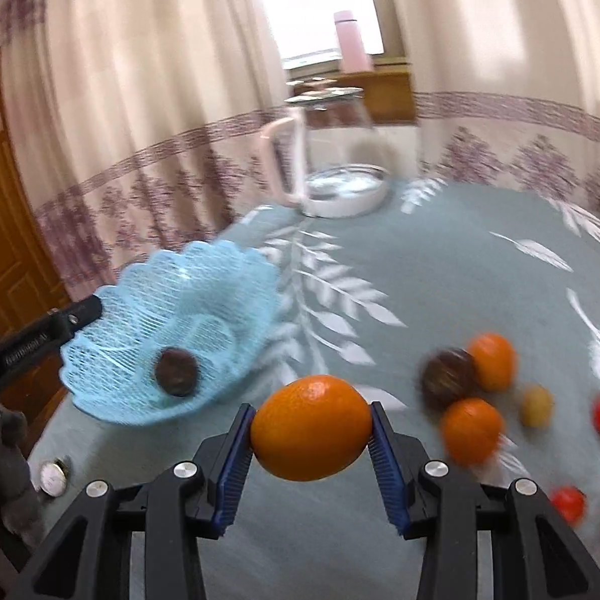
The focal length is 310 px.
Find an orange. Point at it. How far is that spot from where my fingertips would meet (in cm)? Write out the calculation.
Where the fingertips would meet: pixel (313, 416), depth ≈ 12.9 cm
Orange: pixel (312, 427), depth ≈ 9.4 cm
Ahead = object depth - fingertip depth = 9.4 - 12.9 = -3.5 cm
Right of the fingertips ≈ -0.1 cm
Down from the fingertips ≈ -0.6 cm
Total distance = sqrt(ahead^2 + right^2 + down^2) = sqrt((-3.5)^2 + (-0.1)^2 + (-0.6)^2) = 3.6 cm
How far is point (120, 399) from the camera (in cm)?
22.8
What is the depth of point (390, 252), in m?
0.337
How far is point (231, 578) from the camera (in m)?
0.134
